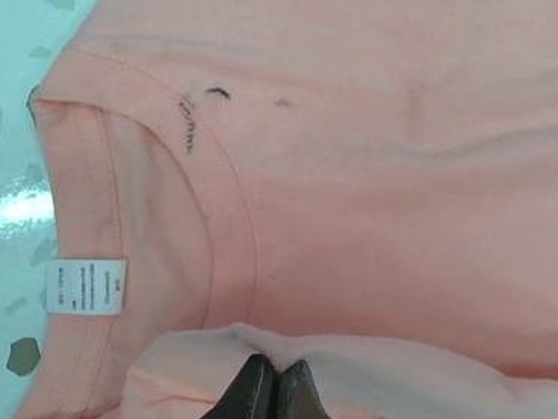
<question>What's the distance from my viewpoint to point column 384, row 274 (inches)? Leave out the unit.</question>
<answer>11.5</answer>
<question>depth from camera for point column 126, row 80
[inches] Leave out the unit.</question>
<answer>10.7</answer>
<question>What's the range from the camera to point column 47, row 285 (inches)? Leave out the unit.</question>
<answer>10.7</answer>
